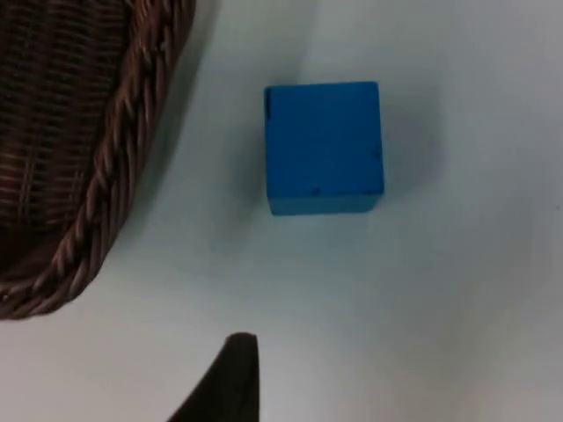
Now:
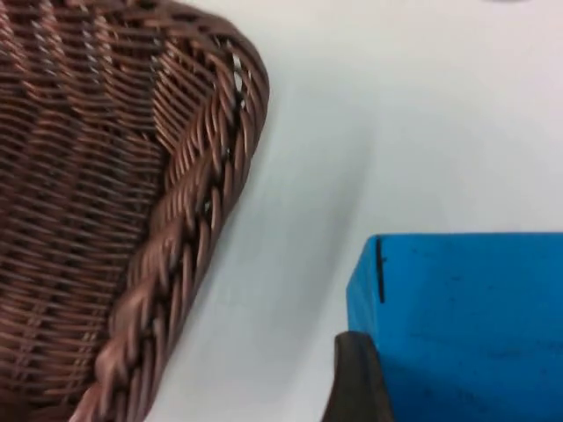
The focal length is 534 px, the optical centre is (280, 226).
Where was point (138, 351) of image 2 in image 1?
[113, 164]
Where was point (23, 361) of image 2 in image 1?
[25, 198]
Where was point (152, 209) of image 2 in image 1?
[121, 60]
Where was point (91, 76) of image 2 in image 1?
out of view
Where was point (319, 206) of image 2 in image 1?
[275, 53]
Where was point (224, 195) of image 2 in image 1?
[175, 33]
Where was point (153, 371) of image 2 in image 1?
[128, 182]
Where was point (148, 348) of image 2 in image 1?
[122, 162]
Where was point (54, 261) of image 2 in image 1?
[41, 112]
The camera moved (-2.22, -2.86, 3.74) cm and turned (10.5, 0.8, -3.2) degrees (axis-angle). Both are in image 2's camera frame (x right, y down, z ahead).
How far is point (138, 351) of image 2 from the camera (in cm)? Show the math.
Same point in image 1: (113, 164)
Lens distortion: small
With the camera's turn undone = (113, 164) rotated by (-10.5, -0.8, 3.2) degrees = (107, 253)
Shift in y = 253 - 351 = -98 px
Pixels from centre = 253 - 226 = 27 px
Depth = (focal length * move down - pixels from centre * move ahead) / shift = (534 * (-2.86) - 27 * 3.74) / (-98) = (-1527.24 - 100.98) / (-98) = -1628.22 / (-98) = 16.6 cm
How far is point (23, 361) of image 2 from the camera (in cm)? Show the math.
Same point in image 1: (25, 198)
Lens distortion: small
With the camera's turn undone = (25, 198) rotated by (-10.5, -0.8, 3.2) degrees = (14, 282)
Shift in y = 282 - 361 = -79 px
Pixels from centre = 282 - 226 = 56 px
Depth = (focal length * move down - pixels from centre * move ahead) / shift = (534 * (-2.86) - 56 * 3.74) / (-79) = (-1527.24 - 209.44) / (-79) = -1736.68 / (-79) = 22.0 cm
